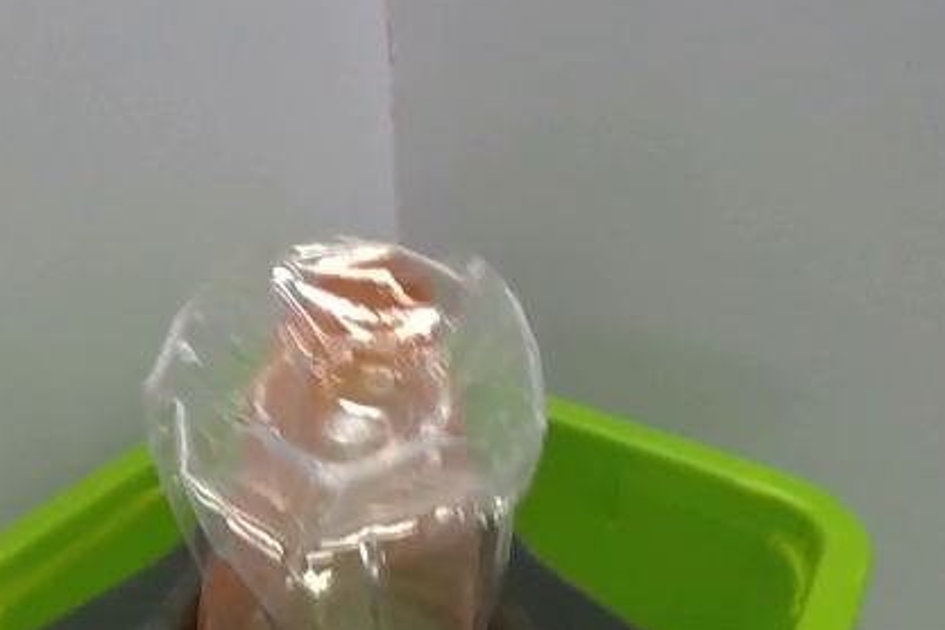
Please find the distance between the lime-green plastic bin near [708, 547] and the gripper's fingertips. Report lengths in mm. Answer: approx. 299mm
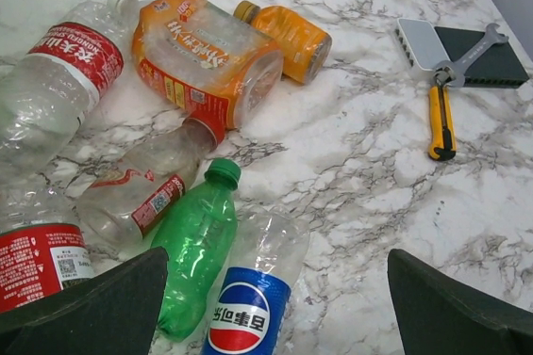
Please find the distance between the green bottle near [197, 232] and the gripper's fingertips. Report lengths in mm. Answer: approx. 154mm
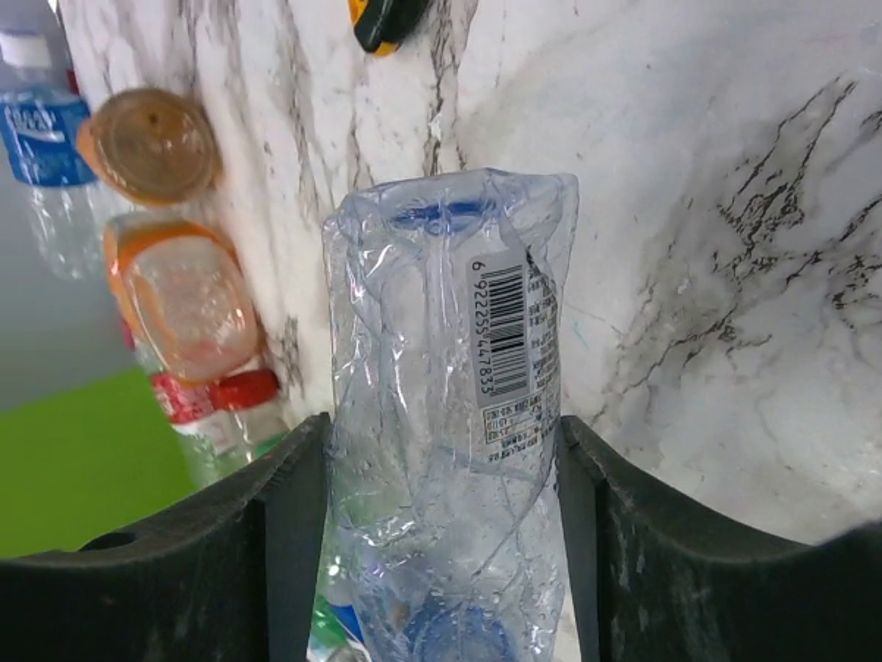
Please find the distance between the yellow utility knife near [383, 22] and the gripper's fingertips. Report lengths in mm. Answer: approx. 134mm
